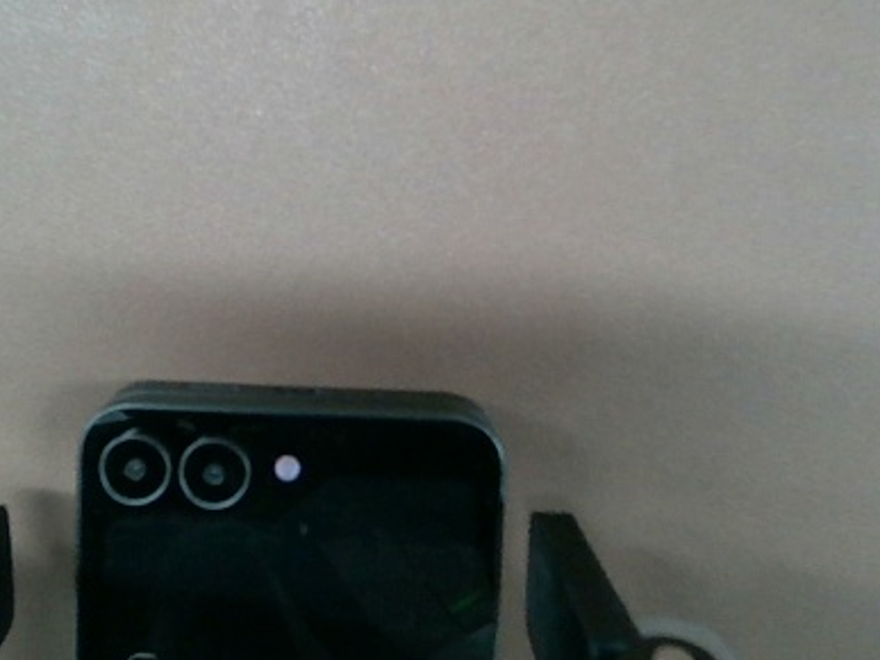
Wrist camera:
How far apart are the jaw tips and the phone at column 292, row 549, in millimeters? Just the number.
27
